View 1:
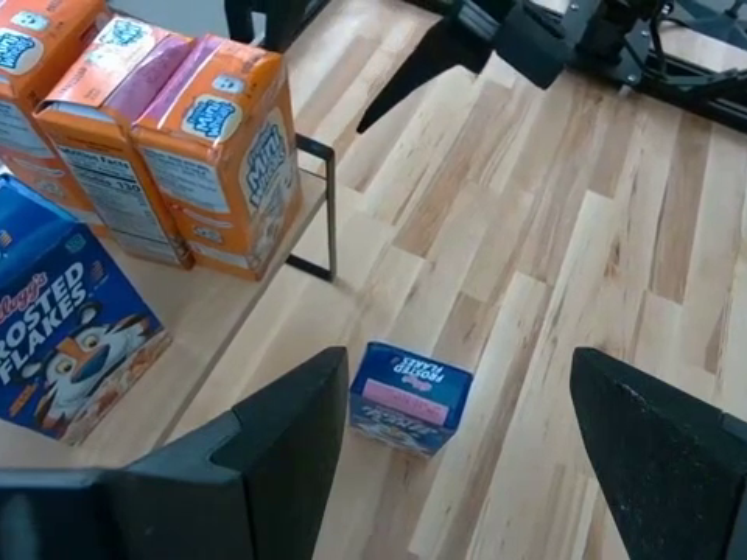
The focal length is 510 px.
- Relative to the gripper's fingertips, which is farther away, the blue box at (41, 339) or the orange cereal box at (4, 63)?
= orange cereal box
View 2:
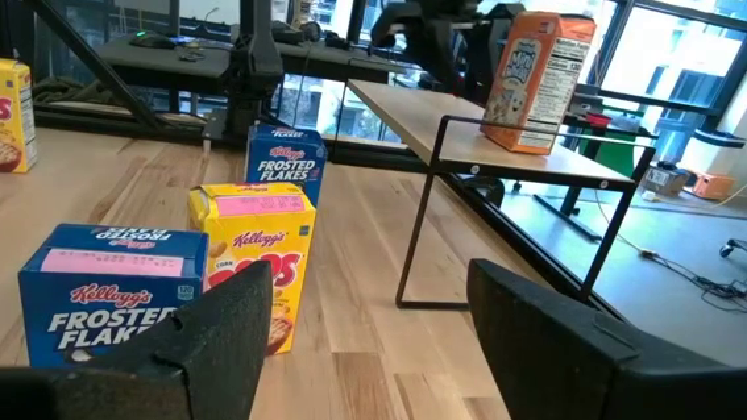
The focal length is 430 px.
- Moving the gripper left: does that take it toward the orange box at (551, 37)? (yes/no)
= no
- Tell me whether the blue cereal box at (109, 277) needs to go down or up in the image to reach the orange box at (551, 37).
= up
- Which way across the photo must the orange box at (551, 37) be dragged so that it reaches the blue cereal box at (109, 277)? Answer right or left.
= left
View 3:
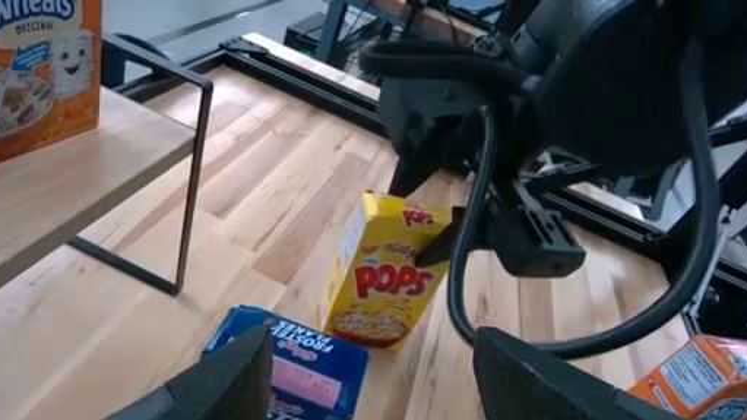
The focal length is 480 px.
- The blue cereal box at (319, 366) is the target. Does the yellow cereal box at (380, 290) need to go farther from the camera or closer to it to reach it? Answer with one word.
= closer
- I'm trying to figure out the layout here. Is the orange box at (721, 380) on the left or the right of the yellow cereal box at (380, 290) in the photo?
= right
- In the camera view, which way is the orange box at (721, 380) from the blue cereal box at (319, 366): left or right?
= right
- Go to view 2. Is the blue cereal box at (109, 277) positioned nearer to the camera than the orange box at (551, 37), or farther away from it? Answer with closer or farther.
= closer
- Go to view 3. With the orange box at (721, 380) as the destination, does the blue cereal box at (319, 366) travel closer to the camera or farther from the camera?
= farther
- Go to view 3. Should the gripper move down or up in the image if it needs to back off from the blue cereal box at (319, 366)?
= up
